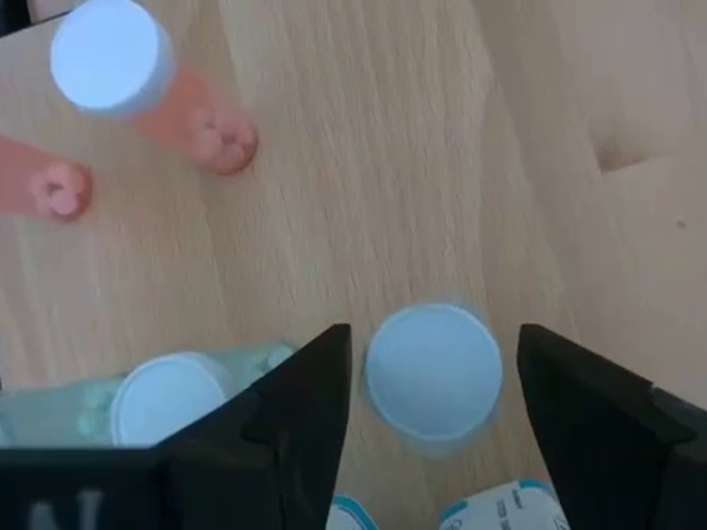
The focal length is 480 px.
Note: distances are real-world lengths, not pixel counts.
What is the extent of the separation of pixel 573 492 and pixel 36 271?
0.185m

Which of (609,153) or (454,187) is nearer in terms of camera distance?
(454,187)

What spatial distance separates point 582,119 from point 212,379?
173mm

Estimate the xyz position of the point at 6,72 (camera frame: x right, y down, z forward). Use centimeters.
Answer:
(-13.0, -7.2, 19.0)

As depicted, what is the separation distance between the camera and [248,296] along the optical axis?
165 millimetres

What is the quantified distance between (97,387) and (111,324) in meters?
0.023

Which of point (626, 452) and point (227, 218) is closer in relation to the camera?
point (626, 452)

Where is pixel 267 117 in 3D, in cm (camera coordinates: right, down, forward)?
(-3.0, -5.2, 16.9)

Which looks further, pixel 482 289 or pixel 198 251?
pixel 198 251

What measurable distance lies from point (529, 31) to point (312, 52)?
9.7 cm

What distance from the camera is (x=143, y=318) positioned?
171 millimetres

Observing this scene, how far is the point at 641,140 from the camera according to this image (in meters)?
0.184

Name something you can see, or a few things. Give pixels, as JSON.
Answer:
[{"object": "white-capped bottle", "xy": [433, 373]}]

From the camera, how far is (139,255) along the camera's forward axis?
17.4 centimetres

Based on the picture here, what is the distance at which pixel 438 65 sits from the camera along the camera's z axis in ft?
0.520

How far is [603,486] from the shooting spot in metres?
0.068

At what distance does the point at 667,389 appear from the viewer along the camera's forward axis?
0.175 metres

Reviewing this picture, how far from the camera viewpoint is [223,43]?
17.5cm
